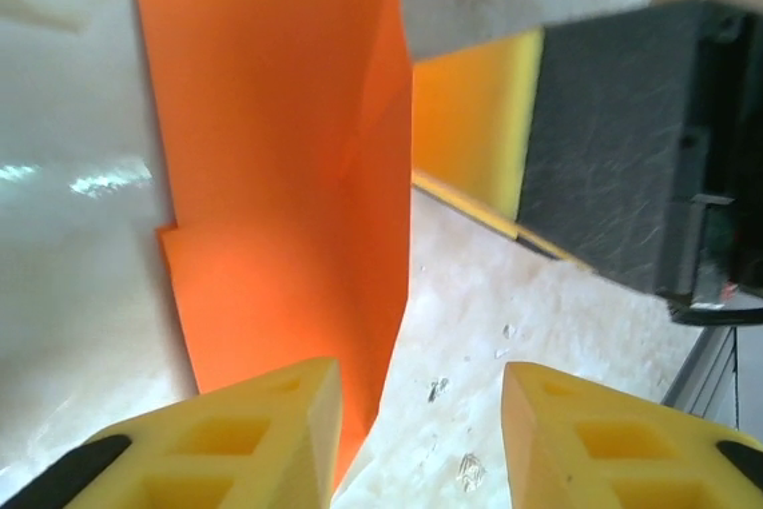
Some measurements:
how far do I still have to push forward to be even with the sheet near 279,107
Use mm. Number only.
60
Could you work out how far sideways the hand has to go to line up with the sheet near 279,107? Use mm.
left by 37
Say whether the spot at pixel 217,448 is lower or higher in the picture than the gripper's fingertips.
lower
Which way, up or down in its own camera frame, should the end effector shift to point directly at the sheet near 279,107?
up
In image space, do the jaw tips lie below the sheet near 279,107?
yes
